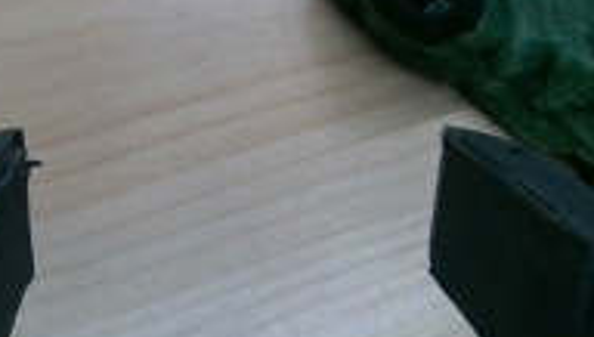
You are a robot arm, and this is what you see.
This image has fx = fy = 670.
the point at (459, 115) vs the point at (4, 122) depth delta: 47 mm.
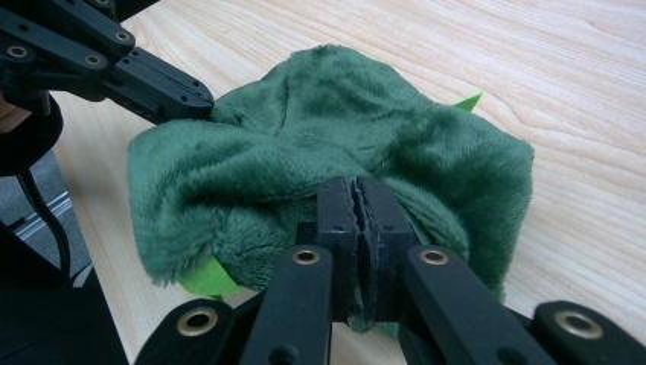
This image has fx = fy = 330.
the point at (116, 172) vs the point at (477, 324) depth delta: 205 mm.
